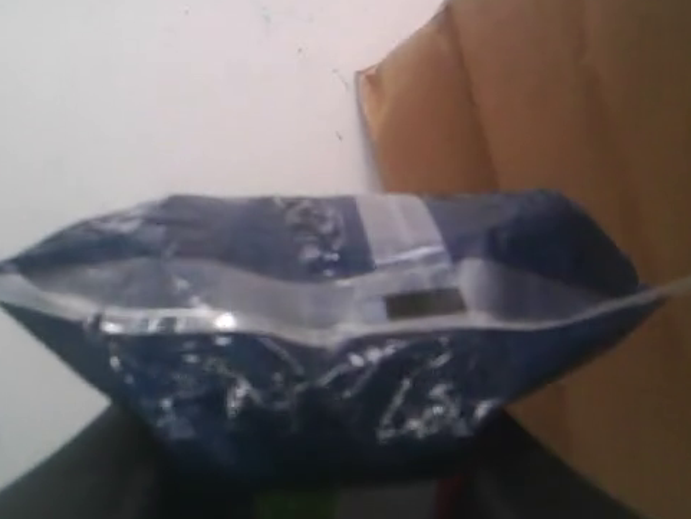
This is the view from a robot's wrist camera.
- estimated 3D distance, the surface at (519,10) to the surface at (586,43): 1 in.
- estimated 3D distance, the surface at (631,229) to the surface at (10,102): 9 in.
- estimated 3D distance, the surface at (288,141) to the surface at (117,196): 3 in.
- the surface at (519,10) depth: 8 in.
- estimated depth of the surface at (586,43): 7 in.
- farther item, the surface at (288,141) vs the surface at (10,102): The surface at (288,141).
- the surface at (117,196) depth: 11 in.
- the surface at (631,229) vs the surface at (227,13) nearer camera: The surface at (631,229).
